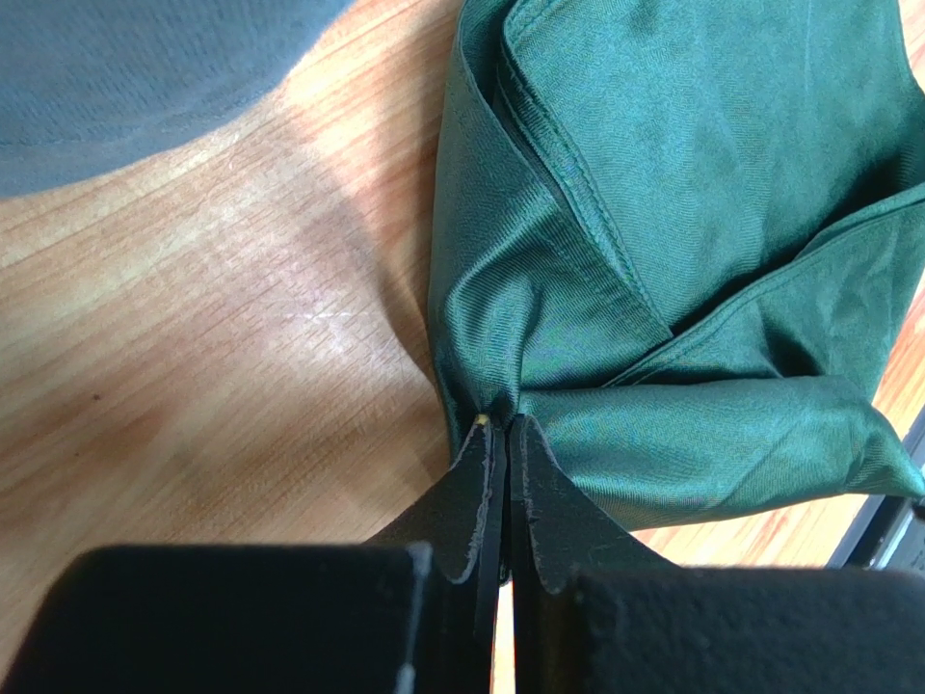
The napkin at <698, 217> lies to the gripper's right.
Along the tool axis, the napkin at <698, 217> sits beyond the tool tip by 78 millimeters.
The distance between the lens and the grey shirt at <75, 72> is 93 millimeters.
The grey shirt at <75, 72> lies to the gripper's left.
